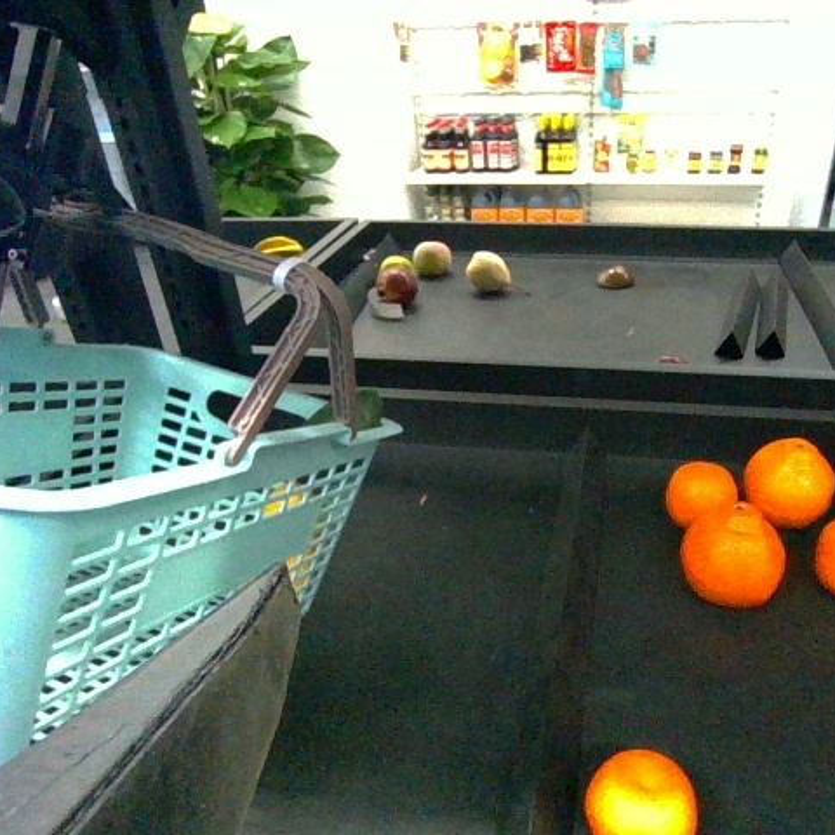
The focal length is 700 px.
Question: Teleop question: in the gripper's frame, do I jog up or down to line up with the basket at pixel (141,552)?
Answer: Down

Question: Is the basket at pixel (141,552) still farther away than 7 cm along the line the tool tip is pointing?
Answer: Yes

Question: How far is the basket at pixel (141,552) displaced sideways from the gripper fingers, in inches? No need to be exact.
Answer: Left: 7 in

